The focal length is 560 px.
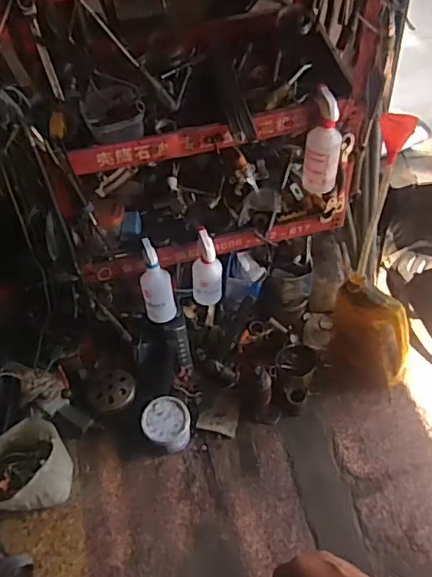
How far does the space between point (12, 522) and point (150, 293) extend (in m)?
0.634

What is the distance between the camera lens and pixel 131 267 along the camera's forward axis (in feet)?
4.299

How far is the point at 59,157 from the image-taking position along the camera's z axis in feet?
3.355

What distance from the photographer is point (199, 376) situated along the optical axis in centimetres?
150.6

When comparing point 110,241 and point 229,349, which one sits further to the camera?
point 229,349

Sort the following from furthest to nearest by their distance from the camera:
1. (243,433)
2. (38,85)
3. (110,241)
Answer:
(243,433) → (110,241) → (38,85)

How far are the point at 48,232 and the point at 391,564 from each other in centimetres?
103.8

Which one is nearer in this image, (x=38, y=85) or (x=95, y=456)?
(x=38, y=85)

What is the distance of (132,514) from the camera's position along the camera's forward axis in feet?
4.459

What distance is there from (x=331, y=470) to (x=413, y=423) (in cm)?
24.5

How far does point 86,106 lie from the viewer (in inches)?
43.44

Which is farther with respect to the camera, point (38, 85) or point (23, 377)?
point (23, 377)

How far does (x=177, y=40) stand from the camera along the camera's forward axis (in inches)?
48.81

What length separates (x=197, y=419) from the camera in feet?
4.796

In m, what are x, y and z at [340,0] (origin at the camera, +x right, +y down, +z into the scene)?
(0.250, -0.578, 1.108)

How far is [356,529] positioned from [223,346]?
56.1 centimetres

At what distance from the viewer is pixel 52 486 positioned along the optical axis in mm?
1290

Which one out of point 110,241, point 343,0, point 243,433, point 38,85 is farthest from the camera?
point 243,433

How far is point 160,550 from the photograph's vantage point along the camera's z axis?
4.271ft

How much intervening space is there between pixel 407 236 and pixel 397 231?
37mm

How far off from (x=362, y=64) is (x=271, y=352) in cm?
82.1

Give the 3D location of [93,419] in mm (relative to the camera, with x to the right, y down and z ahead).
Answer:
(-320, 342, 1460)

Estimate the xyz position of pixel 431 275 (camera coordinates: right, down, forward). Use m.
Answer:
(0.613, -0.037, 1.567)
